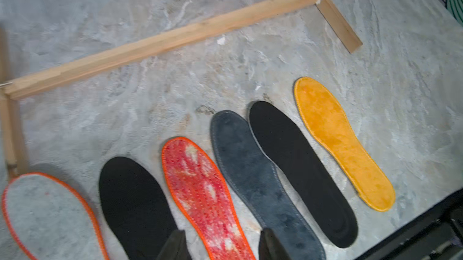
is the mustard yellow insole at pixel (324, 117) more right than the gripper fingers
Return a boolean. True
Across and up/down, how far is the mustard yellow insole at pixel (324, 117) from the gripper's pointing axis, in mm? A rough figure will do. In the gripper's frame, pointing the fingers straight at the mustard yellow insole at pixel (324, 117) calls for a shift of 179 millimeters to the right and 68 millimeters down.
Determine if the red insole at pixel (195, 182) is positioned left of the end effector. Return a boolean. True
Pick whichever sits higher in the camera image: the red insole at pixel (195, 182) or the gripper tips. In the camera image, the red insole at pixel (195, 182) appears higher than the gripper tips.
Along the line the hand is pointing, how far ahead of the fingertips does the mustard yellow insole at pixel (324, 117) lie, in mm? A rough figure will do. The axial distance from the jaws to the mustard yellow insole at pixel (324, 117) is 260 millimeters.
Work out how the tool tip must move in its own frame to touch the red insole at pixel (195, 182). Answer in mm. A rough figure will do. Measured from the fingertips in the tool frame, the red insole at pixel (195, 182) lies 37 millimeters to the left, 122 millimeters down and 168 millimeters forward.
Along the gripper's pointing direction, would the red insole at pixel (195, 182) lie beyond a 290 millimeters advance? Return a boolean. False
